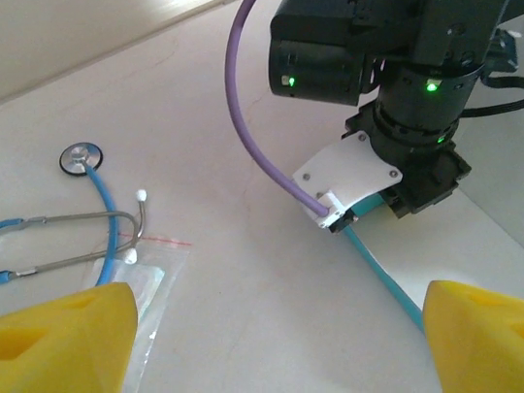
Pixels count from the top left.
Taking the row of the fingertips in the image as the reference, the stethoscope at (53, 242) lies above it.
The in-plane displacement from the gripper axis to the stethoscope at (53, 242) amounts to 219 millimeters left and 163 millimeters down.
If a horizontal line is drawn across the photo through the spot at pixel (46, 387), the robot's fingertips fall above it.
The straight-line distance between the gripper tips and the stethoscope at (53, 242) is 358 millimeters.
